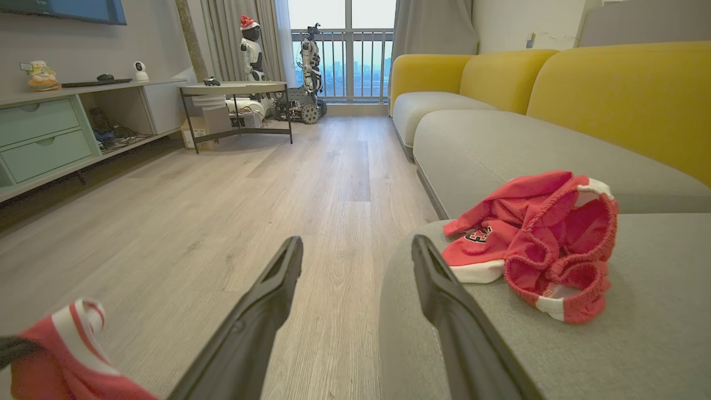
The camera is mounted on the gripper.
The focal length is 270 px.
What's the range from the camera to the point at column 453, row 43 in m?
3.03 m
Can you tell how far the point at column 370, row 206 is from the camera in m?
1.28 m
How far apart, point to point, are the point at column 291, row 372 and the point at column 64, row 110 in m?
1.64 m
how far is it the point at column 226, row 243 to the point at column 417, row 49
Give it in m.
3.09 m
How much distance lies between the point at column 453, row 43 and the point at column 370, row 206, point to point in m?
2.67 m
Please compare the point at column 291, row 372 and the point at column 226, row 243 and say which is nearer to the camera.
the point at column 291, row 372
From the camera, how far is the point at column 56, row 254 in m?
0.99 m
